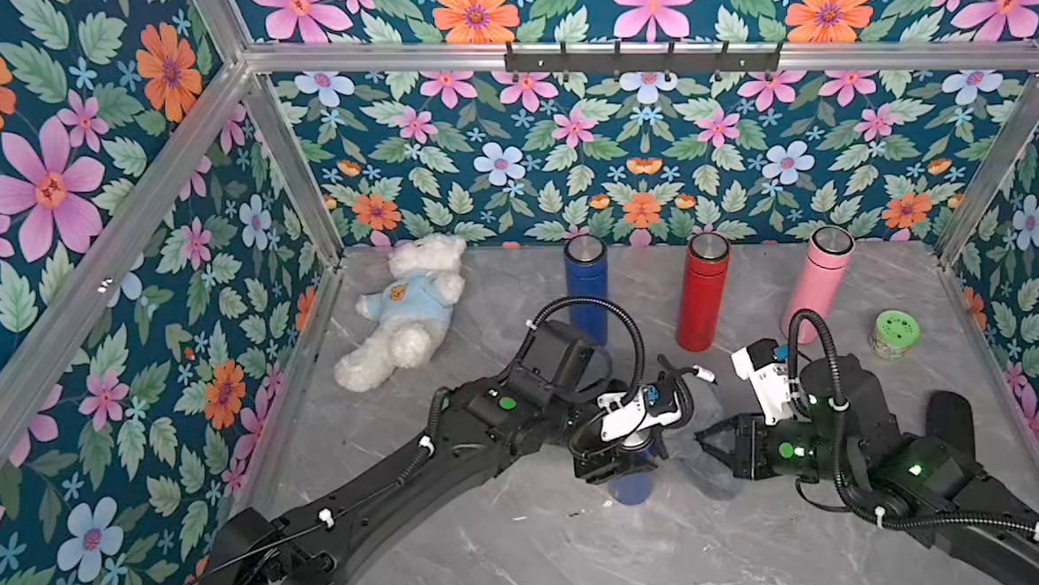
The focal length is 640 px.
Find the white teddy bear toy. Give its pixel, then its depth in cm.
(406, 316), 103.3 cm
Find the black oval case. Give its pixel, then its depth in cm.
(949, 417), 98.8 cm
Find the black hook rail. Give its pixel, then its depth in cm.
(618, 62), 93.5 cm
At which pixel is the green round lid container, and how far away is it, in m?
(895, 332), 1.044 m
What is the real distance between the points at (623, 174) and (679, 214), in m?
0.140
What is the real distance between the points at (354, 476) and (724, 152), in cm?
78.7
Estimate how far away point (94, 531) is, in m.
0.716
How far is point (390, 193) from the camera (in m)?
1.165
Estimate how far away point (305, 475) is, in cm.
95.6
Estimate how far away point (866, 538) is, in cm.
88.5
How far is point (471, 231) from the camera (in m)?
1.233
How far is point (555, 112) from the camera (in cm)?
104.2
